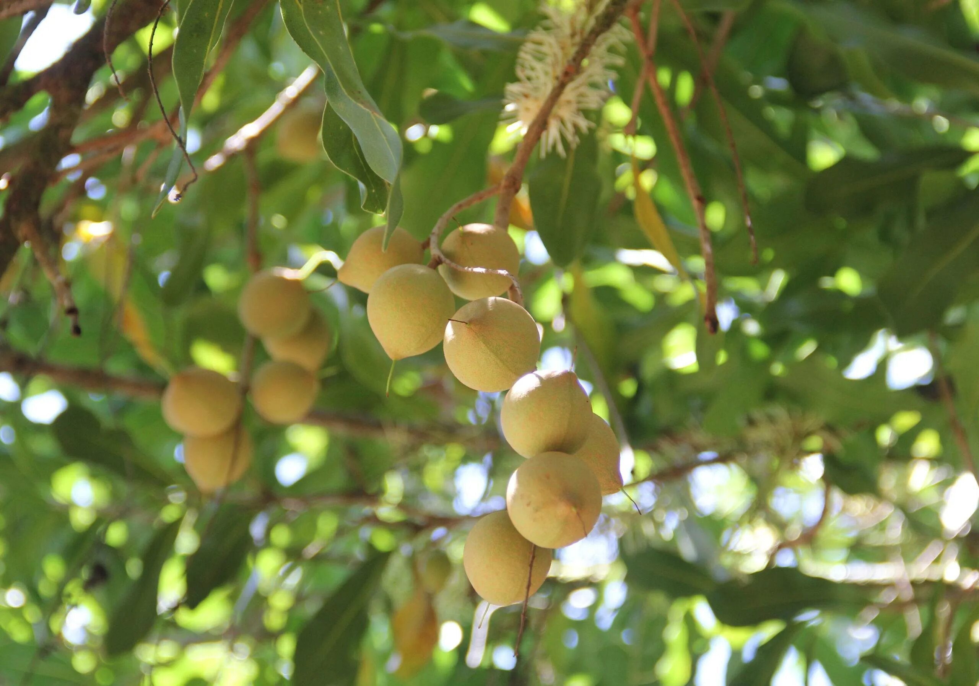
Of the thin twig at (252, 212) and pixel (557, 436), the camera is closer to pixel (557, 436).
Of the cluster of macadamia nut at (495, 368) and the green leaf at (874, 179), the camera is closer to the cluster of macadamia nut.
Of the yellow-green nut at (491, 343) and pixel (8, 1), the camera is closer to the yellow-green nut at (491, 343).
